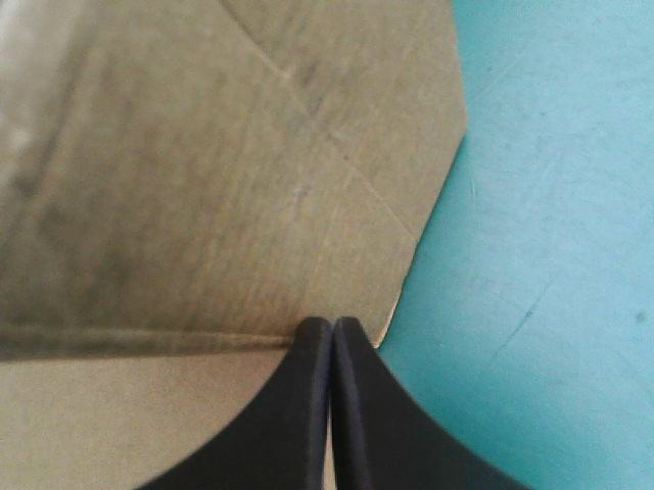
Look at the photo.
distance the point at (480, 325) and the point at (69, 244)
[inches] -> 6.6 inches
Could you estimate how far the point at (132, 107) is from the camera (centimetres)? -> 6.4 centimetres
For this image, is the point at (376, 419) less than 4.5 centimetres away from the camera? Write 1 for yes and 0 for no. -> 0
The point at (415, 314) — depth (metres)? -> 0.207 metres
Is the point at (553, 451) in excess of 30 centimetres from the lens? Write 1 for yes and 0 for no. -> 0
